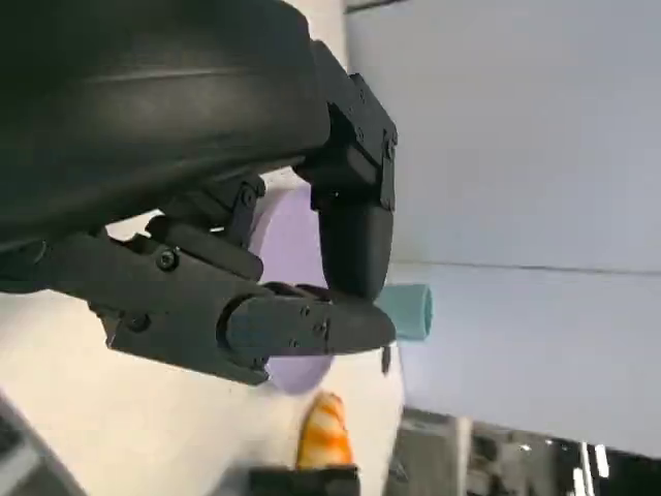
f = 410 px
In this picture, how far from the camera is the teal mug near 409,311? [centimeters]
57.5 centimeters
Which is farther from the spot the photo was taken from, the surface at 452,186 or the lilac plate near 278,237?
the surface at 452,186
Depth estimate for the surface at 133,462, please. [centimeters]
24.7 centimeters
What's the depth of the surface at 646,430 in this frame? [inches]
26.0 inches
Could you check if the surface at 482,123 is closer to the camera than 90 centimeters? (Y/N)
Y
